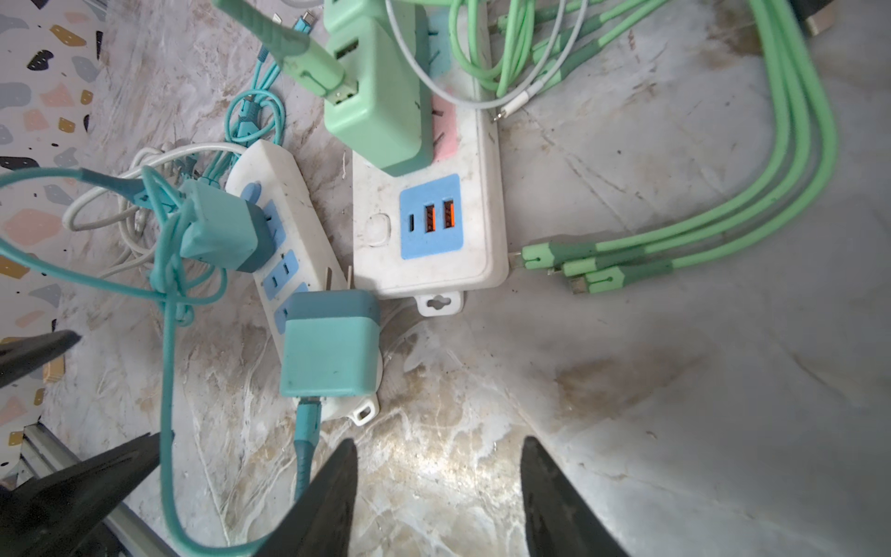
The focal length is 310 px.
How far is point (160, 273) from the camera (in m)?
0.14
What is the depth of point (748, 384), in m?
0.11
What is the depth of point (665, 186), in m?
0.13
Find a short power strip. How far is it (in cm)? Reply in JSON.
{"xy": [428, 217], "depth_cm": 15.0}
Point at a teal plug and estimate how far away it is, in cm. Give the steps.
Position in the image: (332, 326)
Opposite edges: (283, 343), (378, 343)
Size in the image = 378 - 283 = 95 px
Physical size ≈ 4.3 cm
Distance from the camera = focal length × physical size / size in the image = 310 × 4.3 / 95 = 14.0 cm
